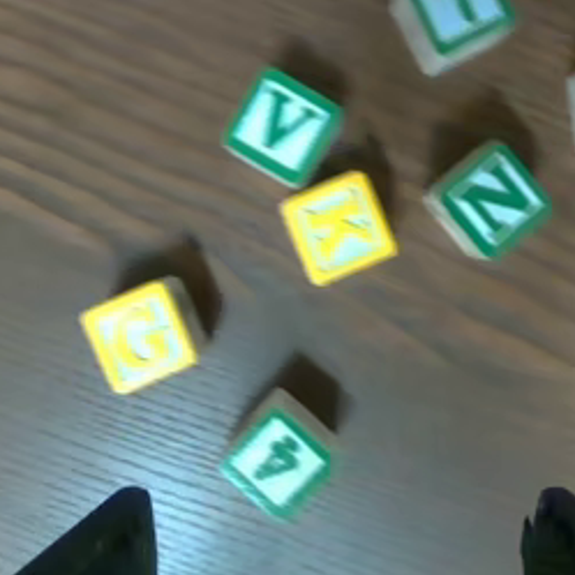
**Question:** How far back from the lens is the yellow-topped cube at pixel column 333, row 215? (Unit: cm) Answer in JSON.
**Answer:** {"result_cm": 25}

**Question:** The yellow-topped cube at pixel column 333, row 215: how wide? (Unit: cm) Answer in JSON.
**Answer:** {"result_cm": 3}

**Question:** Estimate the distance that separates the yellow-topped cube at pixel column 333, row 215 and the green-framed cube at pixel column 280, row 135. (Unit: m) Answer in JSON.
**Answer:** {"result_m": 0.03}

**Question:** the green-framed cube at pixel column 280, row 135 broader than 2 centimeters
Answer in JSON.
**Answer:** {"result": true}

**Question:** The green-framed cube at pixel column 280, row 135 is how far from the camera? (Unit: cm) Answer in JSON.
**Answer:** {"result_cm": 25}

